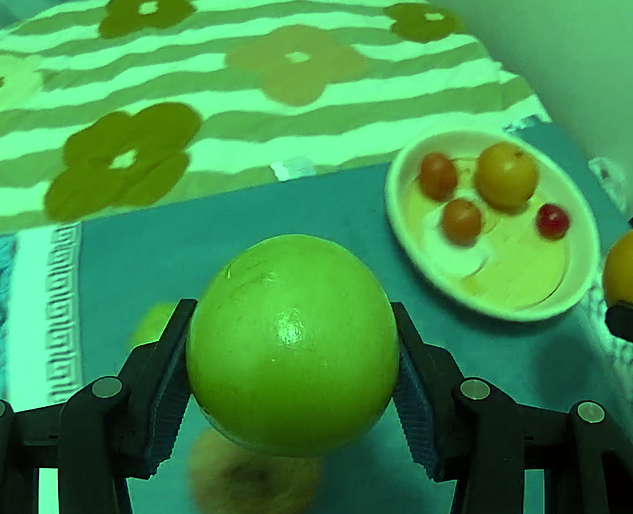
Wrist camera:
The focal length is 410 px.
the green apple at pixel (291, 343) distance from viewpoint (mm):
80
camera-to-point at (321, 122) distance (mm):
684
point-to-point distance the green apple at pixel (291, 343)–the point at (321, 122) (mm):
653
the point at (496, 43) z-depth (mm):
989
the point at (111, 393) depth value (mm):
72
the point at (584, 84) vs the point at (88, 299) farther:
point at (584, 84)
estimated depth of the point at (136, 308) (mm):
280
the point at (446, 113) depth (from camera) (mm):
700
